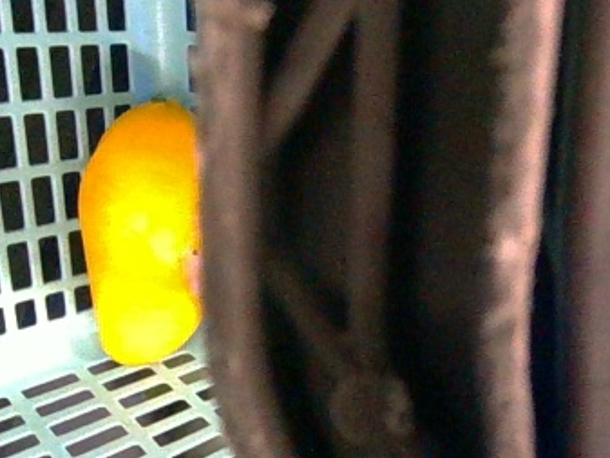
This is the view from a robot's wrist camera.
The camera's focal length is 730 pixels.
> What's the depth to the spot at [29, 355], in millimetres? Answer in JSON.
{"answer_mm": 325}
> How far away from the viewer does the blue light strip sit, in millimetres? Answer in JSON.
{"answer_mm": null}
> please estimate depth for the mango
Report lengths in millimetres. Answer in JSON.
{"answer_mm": 285}
